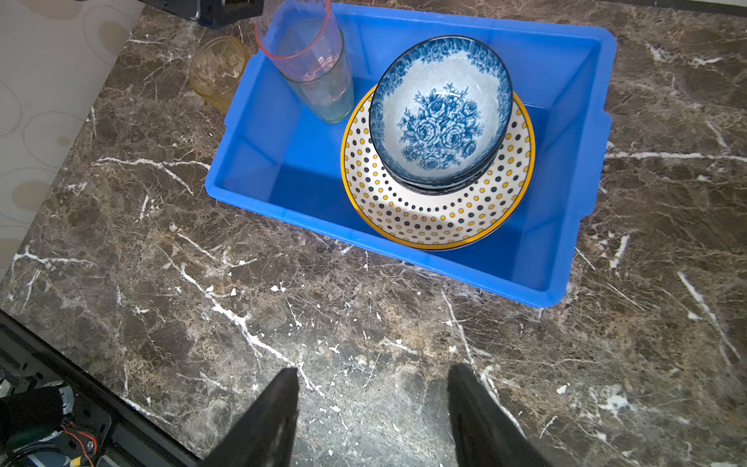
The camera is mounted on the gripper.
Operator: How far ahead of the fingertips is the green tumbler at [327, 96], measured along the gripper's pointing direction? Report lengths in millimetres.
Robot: Still 293 mm.
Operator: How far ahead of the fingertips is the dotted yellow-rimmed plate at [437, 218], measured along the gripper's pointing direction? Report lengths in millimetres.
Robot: Still 207 mm.
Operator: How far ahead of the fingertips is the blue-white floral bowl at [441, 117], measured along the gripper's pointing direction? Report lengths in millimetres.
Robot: Still 222 mm.
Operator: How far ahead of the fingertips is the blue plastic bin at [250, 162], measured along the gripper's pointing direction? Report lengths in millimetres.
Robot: Still 268 mm.
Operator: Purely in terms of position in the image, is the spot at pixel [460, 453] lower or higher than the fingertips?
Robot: In the image, the spot at pixel [460, 453] appears lower than the fingertips.
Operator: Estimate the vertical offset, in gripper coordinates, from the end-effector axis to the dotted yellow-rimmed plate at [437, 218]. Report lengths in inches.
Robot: The gripper should go 1.3 in down.
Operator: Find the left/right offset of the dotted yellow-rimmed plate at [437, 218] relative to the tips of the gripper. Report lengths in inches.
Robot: Maybe 2.9 in to the right.
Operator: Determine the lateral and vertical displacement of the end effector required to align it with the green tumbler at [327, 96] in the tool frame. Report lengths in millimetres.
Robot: The alignment correction needed for the green tumbler at [327, 96] in the tool frame is 53 mm to the left and 81 mm up.
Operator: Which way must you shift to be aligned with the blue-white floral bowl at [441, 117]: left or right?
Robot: Right for the blue-white floral bowl at [441, 117].
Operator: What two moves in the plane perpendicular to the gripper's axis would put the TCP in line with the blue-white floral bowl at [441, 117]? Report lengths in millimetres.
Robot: It's 71 mm to the right and 65 mm up in the gripper's frame.
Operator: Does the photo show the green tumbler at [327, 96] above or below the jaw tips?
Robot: In the photo, the green tumbler at [327, 96] is above the jaw tips.
